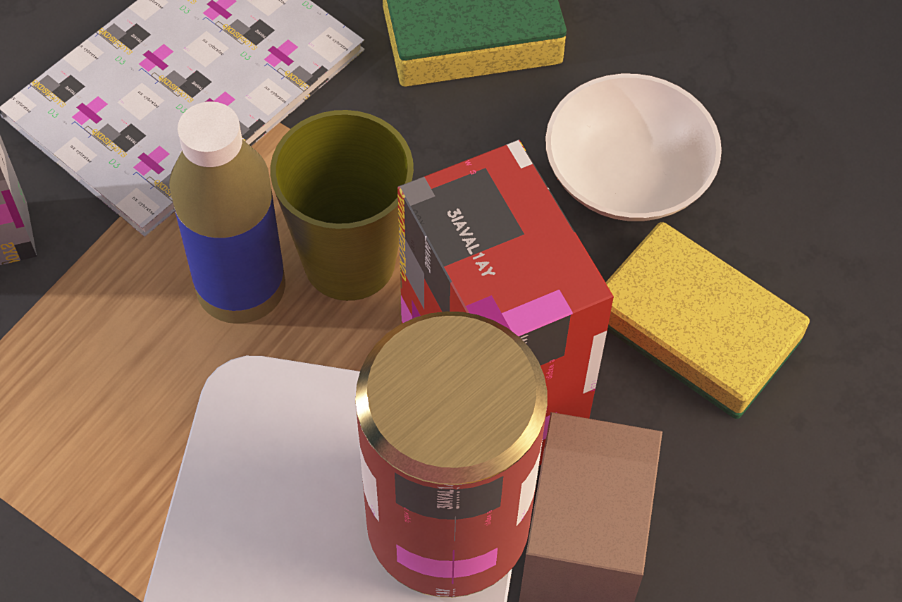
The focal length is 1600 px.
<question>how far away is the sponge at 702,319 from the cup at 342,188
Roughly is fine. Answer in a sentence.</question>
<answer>The distance from the cup at 342,188 to the sponge at 702,319 is 214 mm.</answer>
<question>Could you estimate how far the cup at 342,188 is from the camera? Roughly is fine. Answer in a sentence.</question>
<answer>The camera sees the cup at 342,188 at a depth of 906 mm.</answer>
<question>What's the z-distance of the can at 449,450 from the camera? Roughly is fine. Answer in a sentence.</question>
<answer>The photo places the can at 449,450 at a depth of 537 mm.</answer>
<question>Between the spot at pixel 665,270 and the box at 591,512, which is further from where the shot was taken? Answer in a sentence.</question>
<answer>Of the box at 591,512 and the spot at pixel 665,270, the more remote from the camera is the spot at pixel 665,270.</answer>
